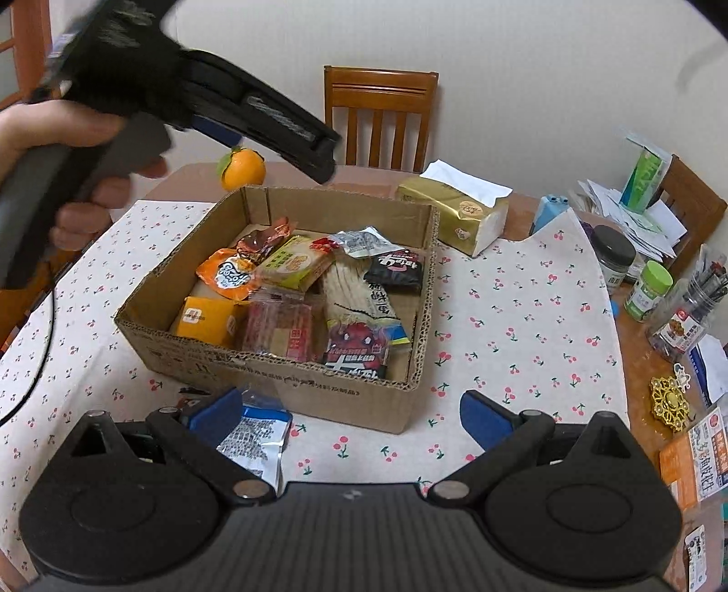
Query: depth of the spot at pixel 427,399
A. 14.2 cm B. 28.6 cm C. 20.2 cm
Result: B. 28.6 cm
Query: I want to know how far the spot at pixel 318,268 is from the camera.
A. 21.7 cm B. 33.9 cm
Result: B. 33.9 cm
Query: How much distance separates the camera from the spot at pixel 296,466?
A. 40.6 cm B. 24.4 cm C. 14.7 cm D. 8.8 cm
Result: B. 24.4 cm
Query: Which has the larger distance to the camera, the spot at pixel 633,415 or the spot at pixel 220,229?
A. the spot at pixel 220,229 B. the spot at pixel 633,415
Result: A. the spot at pixel 220,229
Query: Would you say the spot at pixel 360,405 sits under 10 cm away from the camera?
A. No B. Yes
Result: A. No
